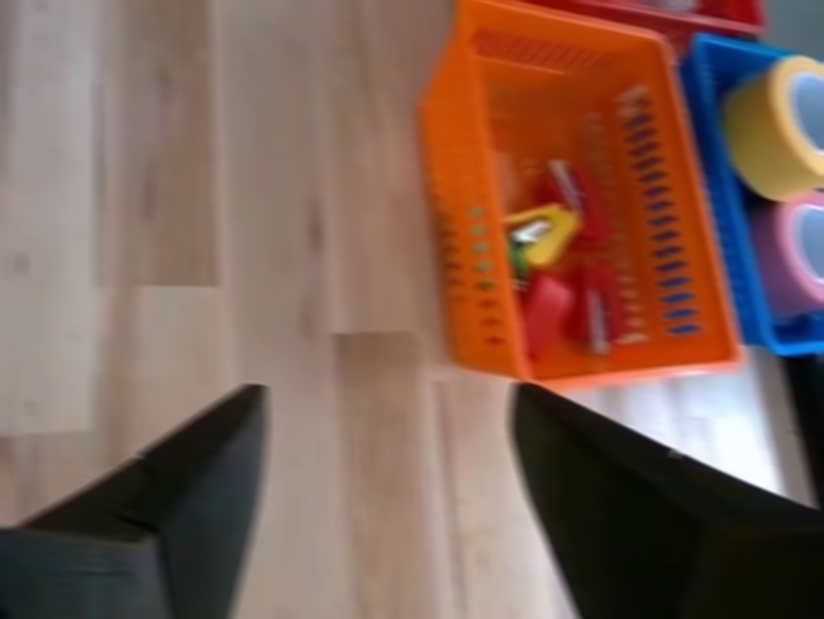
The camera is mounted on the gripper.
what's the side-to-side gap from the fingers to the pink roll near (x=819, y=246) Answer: 22.3 cm to the right
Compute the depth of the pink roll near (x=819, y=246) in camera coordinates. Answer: 27.2 cm
